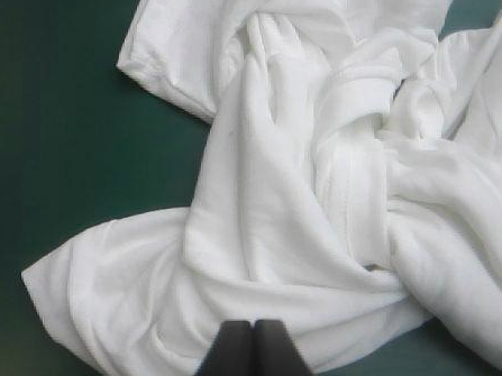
Q1. How should I move, left or right, to get my gripper in line with the T-shirt at 346,195?
a) right
b) left
A1. a

Q2. Robot self-check: advance 29 cm in gripper direction; still short of the T-shirt at 346,195?
a) No
b) Yes
A2. a

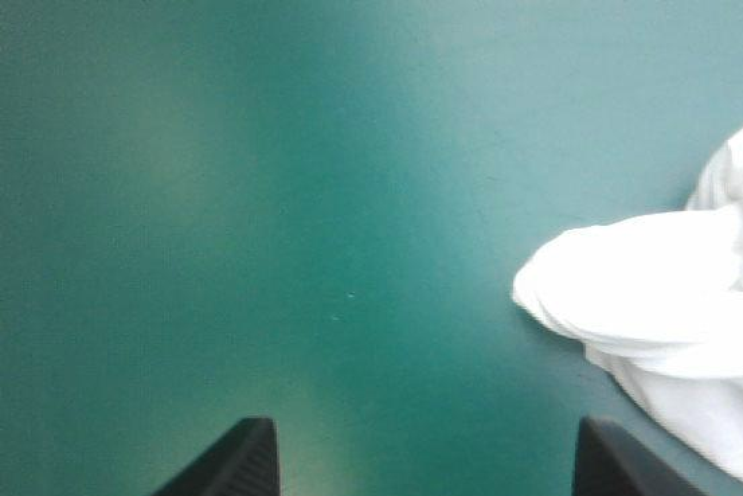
Q3. How should I move, left or right, to get my gripper in line with the T-shirt at 711,351?
a) right
b) left
A3. a

Q4. Robot self-check: advance 30 cm in gripper direction; still short of the T-shirt at 711,351?
a) Yes
b) No
A4. b

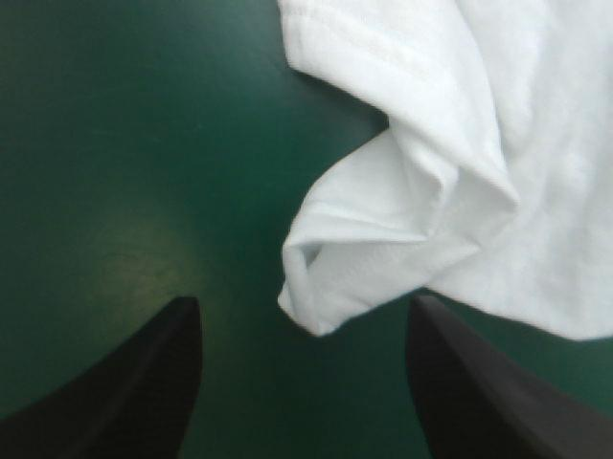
Q5. How should I move, left or right, to get my gripper in line with the T-shirt at 401,230?
a) right
b) left
A5. a

Q6. Robot self-check: advance 2 cm in gripper direction; still short of the T-shirt at 401,230?
a) Yes
b) No
A6. a

